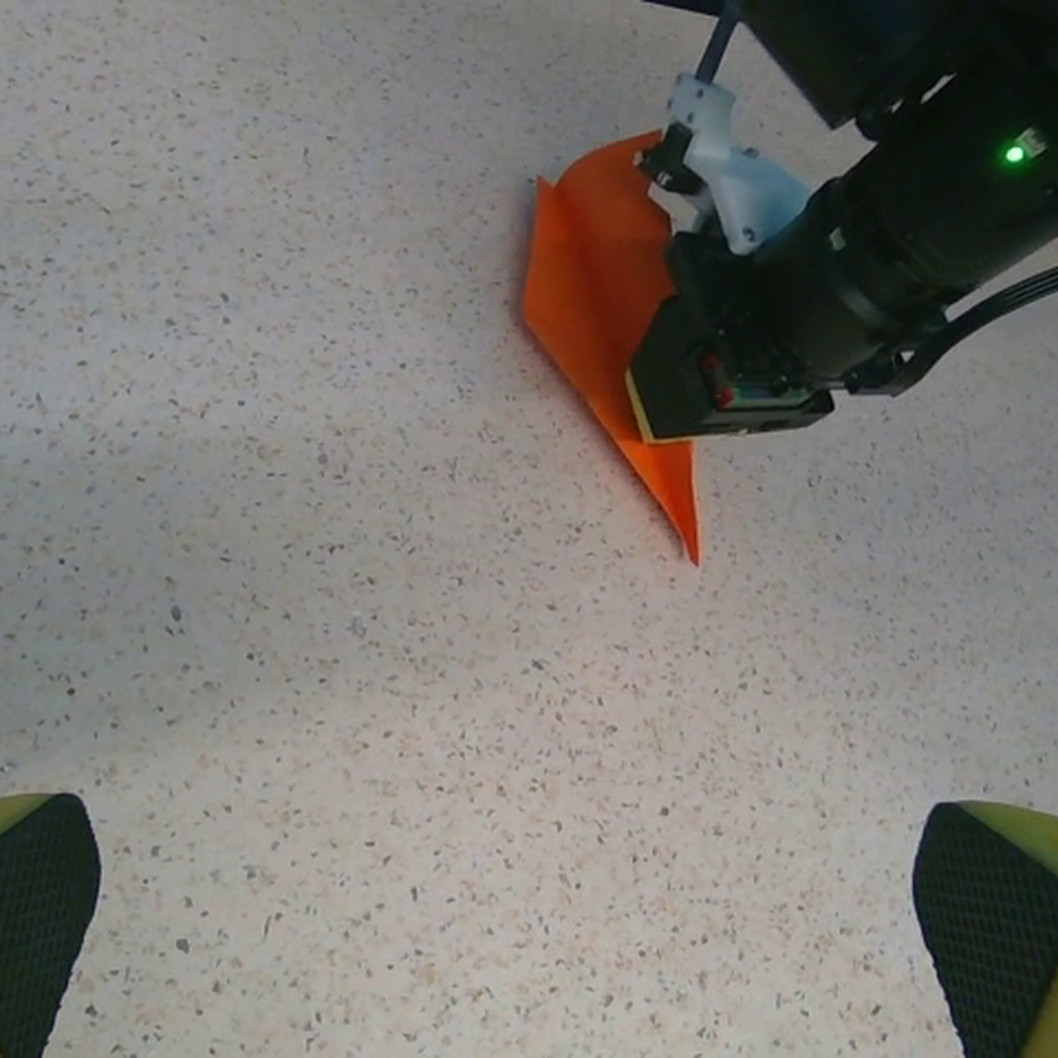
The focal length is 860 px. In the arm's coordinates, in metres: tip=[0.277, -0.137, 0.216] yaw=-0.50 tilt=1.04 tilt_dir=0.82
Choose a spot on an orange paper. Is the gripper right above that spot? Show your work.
Orange paper: at (596, 281)
Where the gripper would land: (246, 946)
Error right in the picture ~ 0.122 m
Error up in the picture ~ 0.300 m
Picture right, in the arm's axes = (cos(yaw), sin(yaw)) = (cos(-0.50), sin(-0.50)) = (0.878, -0.479)
Picture up, in the arm's axes = (-sin(yaw), cos(yaw)) = (0.479, 0.878)
Move = error right * picture right + error up * picture up = 0.122 * (0.878, -0.479) + 0.300 * (0.479, 0.878) = (0.251, 0.205) m
Target = tip + move = (0.277, -0.137) + (0.251, 0.205) = (0.528, 0.068) m
Length of the move = sqrt(0.251**2 + 0.205**2) = 0.324 m
Lined up (within 0.02 m)? 0.324 >= 0.02, so no
